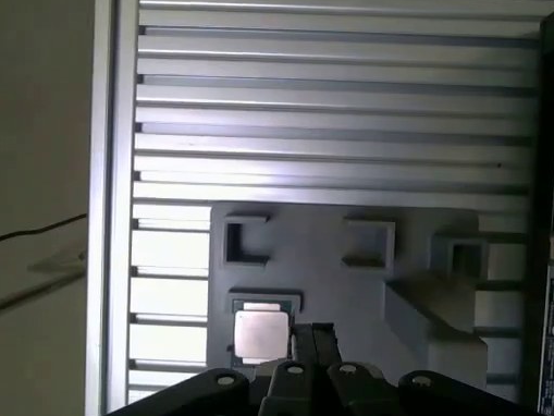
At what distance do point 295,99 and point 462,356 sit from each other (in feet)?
0.745

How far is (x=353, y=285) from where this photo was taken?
0.347 meters

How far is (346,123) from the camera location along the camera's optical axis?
0.350 m

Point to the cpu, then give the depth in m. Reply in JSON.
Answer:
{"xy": [261, 333], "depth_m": 0.334}

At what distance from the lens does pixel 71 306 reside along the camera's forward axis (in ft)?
3.953

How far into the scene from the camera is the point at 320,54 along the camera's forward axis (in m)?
0.348

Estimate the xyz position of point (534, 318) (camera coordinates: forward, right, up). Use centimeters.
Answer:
(33.7, 20.4, -8.8)

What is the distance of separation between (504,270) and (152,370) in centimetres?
30.4

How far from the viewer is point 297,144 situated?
351 millimetres

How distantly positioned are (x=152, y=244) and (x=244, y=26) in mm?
193

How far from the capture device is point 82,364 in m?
1.209

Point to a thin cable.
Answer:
(4,236)

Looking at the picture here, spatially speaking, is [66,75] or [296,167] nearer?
[296,167]

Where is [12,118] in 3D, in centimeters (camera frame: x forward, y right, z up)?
(119.3, -73.8, 25.1)

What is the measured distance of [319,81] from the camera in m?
0.349

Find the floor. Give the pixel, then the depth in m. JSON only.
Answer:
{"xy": [5, 107], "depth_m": 1.192}

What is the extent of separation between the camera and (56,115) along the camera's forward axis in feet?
3.908

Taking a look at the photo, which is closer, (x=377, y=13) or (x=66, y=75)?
(x=377, y=13)

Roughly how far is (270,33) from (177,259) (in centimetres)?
20.0
